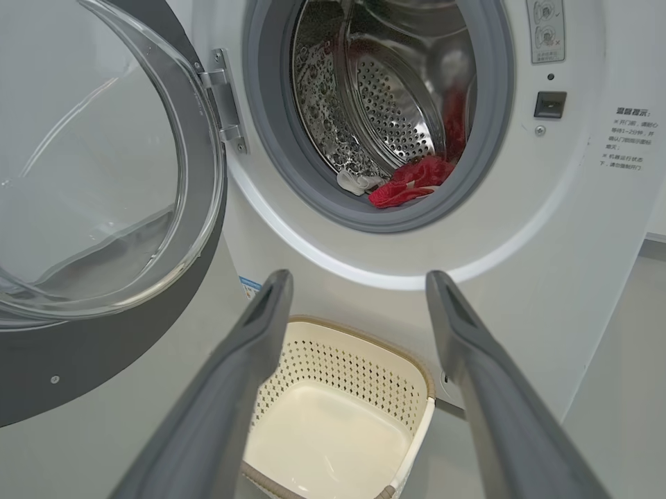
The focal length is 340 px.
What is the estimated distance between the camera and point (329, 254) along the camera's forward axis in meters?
0.479

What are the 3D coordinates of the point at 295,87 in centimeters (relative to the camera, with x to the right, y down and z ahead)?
(-5.0, -21.7, 45.9)

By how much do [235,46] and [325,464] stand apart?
0.533 meters

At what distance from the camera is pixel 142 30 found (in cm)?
34.2

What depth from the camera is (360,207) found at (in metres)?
0.434

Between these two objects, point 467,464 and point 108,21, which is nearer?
point 108,21

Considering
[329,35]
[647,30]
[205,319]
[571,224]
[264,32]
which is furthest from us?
[205,319]

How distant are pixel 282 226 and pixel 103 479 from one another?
1.410 ft

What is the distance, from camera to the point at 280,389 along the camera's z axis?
539mm

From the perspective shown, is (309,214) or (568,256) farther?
(309,214)

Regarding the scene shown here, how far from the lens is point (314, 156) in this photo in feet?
1.585

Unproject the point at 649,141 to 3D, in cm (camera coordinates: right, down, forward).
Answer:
(21.2, -7.3, 21.6)

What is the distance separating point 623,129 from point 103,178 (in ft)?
1.487

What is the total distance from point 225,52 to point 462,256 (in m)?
0.357

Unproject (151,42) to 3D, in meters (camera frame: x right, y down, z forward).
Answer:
(-0.187, -0.214, 0.352)

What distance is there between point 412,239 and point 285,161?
0.616 feet

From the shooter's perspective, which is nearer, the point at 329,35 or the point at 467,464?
the point at 467,464

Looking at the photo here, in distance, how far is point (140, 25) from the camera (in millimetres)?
340

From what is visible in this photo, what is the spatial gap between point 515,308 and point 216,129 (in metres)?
0.398

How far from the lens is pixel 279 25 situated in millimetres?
379

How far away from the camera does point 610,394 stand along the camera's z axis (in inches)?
19.50

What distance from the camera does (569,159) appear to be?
25.8 centimetres

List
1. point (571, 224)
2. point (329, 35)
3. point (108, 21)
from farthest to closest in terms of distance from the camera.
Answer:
1. point (329, 35)
2. point (108, 21)
3. point (571, 224)
